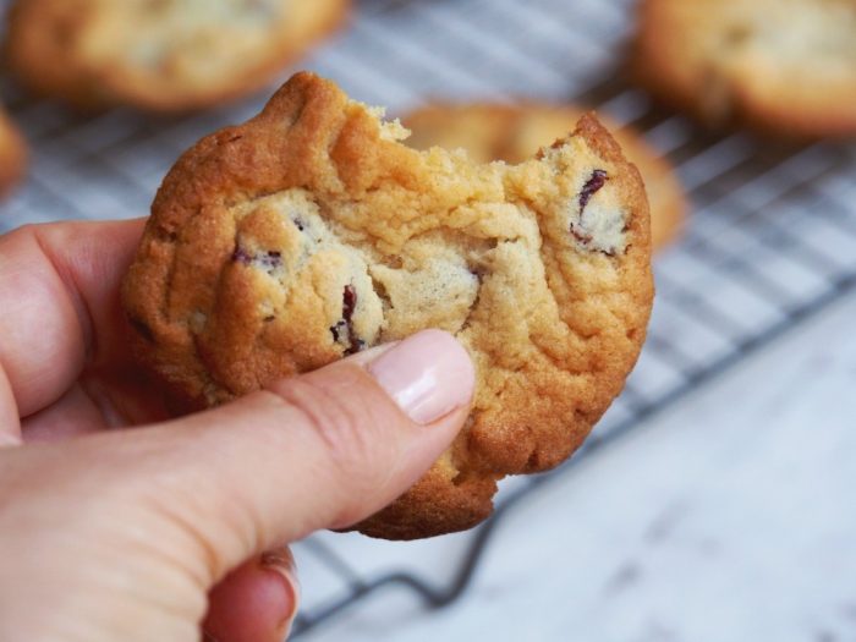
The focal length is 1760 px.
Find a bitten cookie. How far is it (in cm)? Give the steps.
Position in the image: (399, 268)
Endpoints: (146, 228), (645, 327)
Size in pixels = sqrt((645 - 146)^2 + (327 - 228)^2) = 509 px
Real size ≈ 7.2 cm
Depth = focal length * real size / size in pixels = 1760 * 7.2 / 509 = 24.9 cm
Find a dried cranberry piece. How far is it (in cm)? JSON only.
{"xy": [347, 323], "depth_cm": 24.6}
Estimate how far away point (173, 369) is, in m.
0.249
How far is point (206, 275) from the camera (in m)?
0.243
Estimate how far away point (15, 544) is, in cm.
20.8
